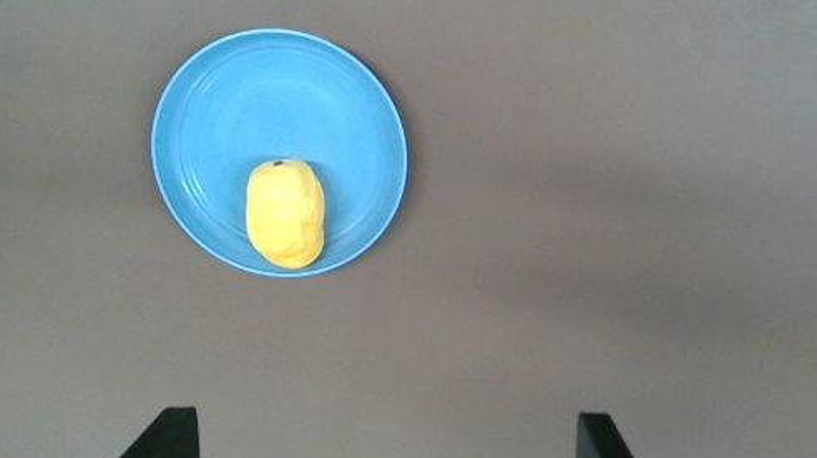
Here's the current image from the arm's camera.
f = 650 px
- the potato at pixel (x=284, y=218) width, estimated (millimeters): 59
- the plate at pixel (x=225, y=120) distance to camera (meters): 0.51
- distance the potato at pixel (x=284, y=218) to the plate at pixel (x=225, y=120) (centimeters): 10
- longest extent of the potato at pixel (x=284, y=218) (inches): 3
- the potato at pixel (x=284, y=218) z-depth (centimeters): 48
